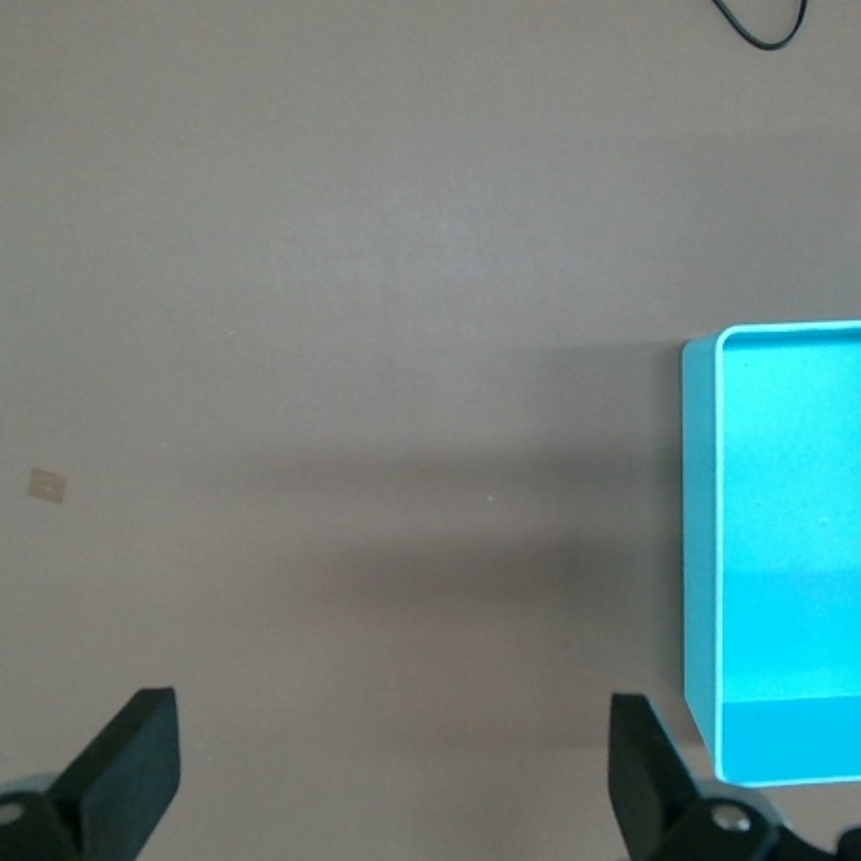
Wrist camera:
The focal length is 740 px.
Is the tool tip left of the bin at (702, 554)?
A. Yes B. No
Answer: A. Yes
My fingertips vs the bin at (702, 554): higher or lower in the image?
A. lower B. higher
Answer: A. lower
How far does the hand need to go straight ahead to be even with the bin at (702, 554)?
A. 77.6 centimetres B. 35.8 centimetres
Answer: B. 35.8 centimetres
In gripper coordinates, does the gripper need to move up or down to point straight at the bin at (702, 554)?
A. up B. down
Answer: B. down
